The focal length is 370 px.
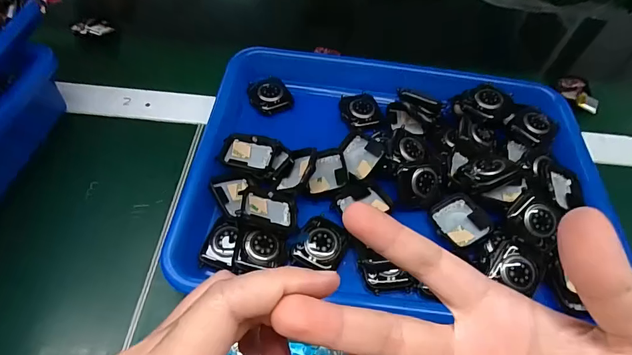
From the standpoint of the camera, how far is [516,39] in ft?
6.747

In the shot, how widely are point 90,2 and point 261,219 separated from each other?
4.763 feet

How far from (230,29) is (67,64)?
1.069 meters

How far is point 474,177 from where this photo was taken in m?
0.303

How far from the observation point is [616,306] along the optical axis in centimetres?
12.8

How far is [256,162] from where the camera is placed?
30.7cm

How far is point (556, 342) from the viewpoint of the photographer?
144mm

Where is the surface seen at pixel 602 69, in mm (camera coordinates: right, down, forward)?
(1174, -442, 1535)

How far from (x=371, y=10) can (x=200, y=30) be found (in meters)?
1.227

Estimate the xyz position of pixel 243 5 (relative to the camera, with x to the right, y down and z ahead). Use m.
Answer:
(-0.419, -0.999, 2.166)

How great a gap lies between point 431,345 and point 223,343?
7.8cm

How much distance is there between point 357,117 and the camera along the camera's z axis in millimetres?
350

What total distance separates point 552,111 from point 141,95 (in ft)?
1.340

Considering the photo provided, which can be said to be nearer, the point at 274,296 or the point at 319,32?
the point at 274,296

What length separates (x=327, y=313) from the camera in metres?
0.128

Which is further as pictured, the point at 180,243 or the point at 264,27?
the point at 264,27

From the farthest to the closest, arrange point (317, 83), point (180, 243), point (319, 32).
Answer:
1. point (319, 32)
2. point (317, 83)
3. point (180, 243)

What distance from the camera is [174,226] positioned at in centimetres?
26.0

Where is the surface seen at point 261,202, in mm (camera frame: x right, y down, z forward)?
(-42, 19, 287)

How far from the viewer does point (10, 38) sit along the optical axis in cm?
28.9

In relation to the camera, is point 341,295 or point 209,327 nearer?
point 209,327

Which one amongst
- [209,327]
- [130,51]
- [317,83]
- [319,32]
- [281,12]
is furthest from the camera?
[281,12]

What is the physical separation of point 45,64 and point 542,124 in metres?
0.439
